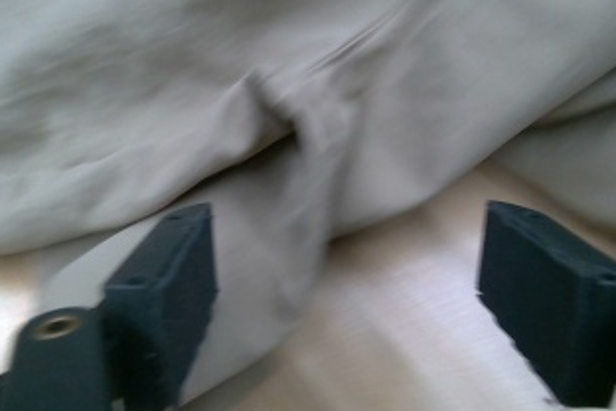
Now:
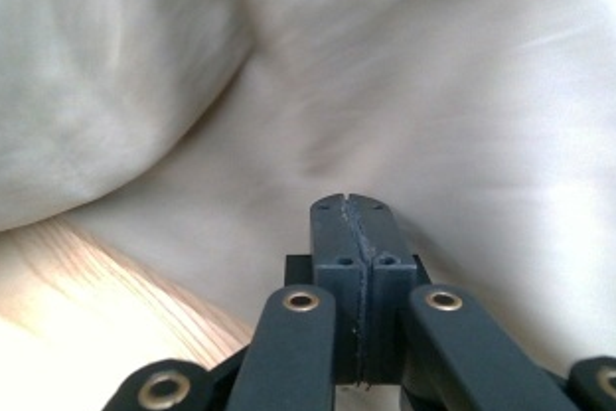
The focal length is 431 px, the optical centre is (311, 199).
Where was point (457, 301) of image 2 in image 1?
on the gripper
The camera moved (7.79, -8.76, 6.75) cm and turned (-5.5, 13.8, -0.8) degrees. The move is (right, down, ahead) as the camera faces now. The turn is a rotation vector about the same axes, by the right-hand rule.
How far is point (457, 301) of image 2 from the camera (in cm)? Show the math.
Same point in image 1: it moves with the camera, so can't triangulate
Depth ≈ 7.5 cm
